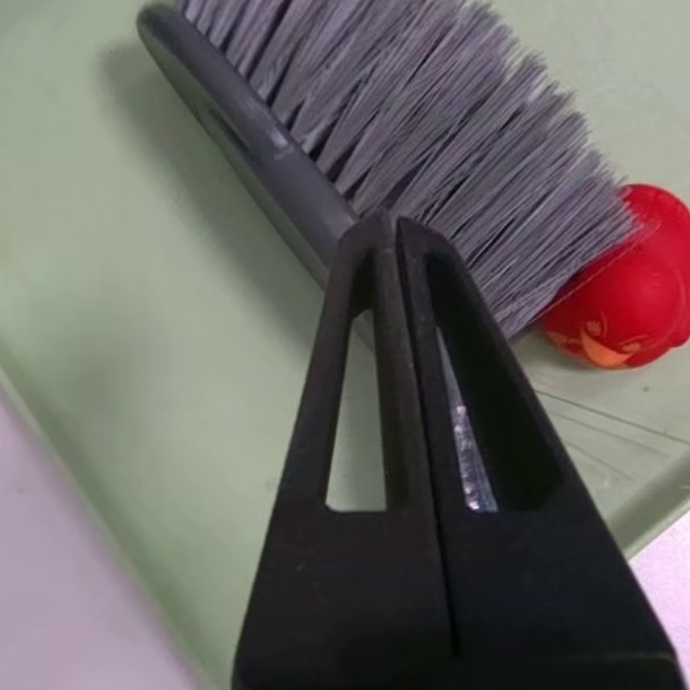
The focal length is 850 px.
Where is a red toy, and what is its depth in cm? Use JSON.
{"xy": [622, 318], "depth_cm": 20.3}
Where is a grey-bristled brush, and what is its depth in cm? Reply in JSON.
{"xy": [358, 80], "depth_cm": 20.6}
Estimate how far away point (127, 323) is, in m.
0.241
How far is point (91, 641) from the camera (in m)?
0.226
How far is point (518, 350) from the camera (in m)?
0.239
